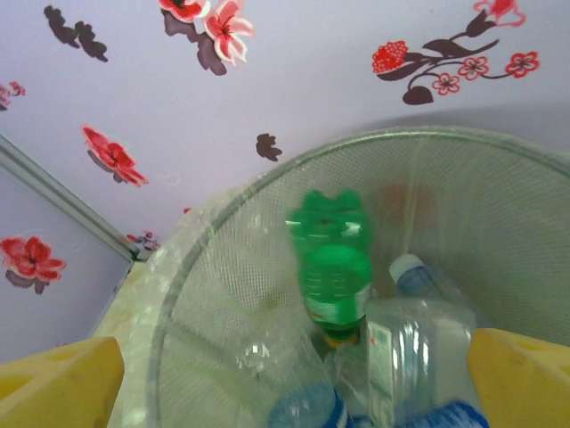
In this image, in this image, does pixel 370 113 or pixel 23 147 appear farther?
pixel 23 147

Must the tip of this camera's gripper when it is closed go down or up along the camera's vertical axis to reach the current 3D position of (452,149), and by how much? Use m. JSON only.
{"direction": "up", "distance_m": 0.080}

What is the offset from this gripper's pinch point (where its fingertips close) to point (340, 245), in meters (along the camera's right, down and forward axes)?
(0.036, -0.014, 0.156)

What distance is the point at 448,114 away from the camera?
31.1 cm

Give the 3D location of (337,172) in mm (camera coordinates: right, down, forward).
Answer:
(39, -33, 276)

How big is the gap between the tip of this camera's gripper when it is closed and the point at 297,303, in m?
0.236

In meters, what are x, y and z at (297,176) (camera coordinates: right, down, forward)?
(0.007, -0.029, 0.271)

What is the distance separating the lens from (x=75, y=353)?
7.9 cm

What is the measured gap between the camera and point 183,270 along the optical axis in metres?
0.236

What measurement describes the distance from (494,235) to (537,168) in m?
0.072

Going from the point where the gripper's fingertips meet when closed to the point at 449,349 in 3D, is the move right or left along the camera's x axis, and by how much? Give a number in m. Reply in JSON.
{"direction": "right", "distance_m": 0.105}

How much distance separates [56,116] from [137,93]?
16.7 centimetres

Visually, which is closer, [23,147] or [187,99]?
[187,99]

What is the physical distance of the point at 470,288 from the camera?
12.38 inches

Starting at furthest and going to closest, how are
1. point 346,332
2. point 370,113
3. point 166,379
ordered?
point 370,113 > point 346,332 > point 166,379

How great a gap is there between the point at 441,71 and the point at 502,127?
78 millimetres

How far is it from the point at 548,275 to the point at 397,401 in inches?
4.87

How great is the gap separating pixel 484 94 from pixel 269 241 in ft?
0.710

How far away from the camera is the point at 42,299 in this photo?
0.630 meters

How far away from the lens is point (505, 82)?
0.900 ft

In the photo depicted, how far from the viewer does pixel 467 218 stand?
0.263m

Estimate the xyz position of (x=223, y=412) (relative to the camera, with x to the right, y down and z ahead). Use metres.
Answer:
(-0.043, 0.131, 0.227)

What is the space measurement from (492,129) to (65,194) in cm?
68.9

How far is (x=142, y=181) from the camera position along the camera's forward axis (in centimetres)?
55.0

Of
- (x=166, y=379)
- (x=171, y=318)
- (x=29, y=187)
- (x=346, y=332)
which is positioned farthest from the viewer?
(x=29, y=187)

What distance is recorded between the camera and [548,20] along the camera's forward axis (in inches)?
9.25

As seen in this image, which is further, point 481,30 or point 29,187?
point 29,187
